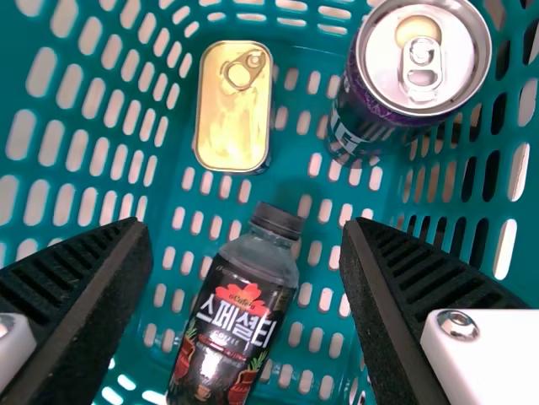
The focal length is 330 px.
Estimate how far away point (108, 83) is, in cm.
20.7
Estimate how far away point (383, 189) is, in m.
0.284
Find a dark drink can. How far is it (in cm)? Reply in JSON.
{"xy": [397, 79], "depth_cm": 14.0}
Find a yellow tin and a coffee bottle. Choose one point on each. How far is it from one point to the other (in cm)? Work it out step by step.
Yellow tin: at (237, 106), depth ~ 24.8 cm
Coffee bottle: at (235, 315), depth ~ 22.1 cm
Gap across the image ~ 14.8 cm
Depth gap = 24.8 - 22.1 = 2.7 cm
Distance = sqrt(gap across the image**2 + depth gap**2) = sqrt(14.8**2 + 2.7**2) = 15.0 cm
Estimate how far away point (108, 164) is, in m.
0.224
